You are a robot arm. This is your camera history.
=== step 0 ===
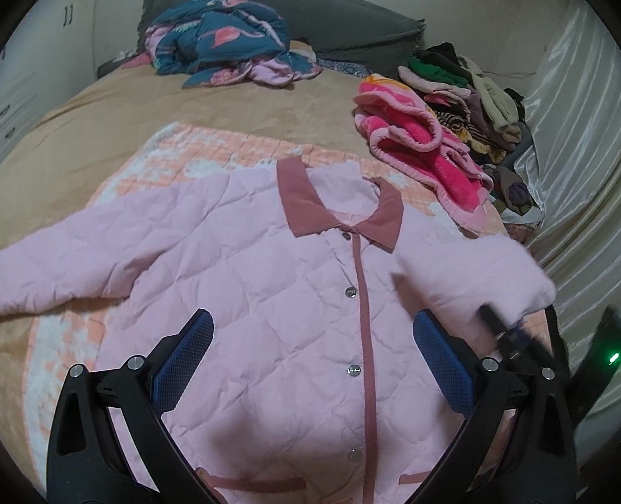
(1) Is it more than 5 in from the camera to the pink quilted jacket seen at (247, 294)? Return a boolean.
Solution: true
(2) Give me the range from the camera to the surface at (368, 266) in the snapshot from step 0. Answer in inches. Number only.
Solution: 13.6
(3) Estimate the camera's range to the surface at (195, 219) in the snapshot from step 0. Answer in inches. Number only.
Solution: 12.2
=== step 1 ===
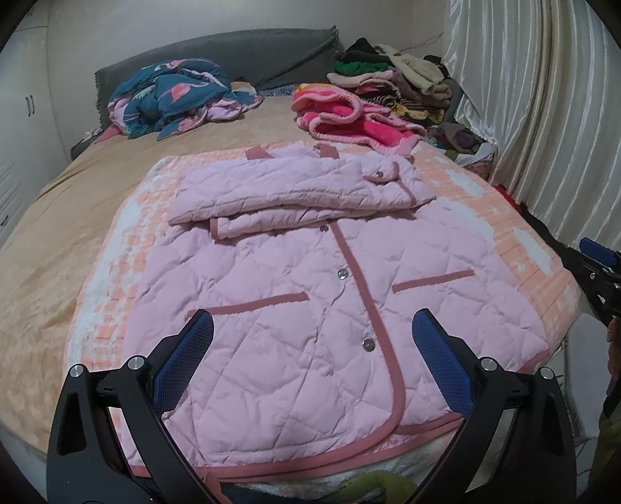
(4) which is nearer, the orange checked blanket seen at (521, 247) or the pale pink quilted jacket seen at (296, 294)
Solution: pale pink quilted jacket
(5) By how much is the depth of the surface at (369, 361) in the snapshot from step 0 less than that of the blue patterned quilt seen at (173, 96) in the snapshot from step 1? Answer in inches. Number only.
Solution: 25.3
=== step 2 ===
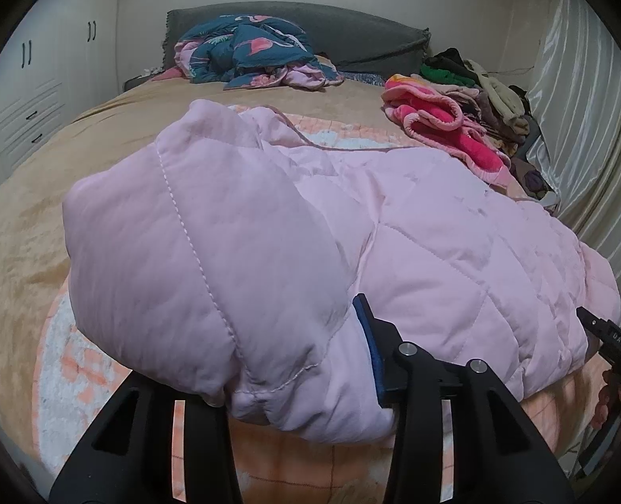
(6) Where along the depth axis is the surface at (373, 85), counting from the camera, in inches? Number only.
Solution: 53.3
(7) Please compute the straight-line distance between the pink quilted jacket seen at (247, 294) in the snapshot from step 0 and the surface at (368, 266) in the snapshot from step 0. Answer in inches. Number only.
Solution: 6.9
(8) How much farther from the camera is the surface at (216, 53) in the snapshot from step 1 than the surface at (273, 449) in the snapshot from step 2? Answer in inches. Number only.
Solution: 49.7
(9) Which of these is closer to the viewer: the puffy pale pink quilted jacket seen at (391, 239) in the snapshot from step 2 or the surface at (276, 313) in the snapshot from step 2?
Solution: surface at (276, 313) in the snapshot from step 2
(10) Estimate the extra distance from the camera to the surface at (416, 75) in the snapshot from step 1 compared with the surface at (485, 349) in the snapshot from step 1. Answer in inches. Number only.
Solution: 44.7
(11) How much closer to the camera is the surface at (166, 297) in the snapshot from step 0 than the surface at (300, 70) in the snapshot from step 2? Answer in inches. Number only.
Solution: 24.6
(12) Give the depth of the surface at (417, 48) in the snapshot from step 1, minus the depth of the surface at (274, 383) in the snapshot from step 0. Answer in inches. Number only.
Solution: 52.1
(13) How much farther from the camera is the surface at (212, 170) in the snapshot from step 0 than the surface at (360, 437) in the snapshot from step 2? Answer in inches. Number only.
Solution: 14.0
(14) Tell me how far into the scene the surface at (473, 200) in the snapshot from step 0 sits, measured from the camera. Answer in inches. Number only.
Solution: 18.9
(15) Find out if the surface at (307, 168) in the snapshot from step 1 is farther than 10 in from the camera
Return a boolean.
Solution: true
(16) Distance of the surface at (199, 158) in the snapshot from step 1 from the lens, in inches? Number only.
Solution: 26.5
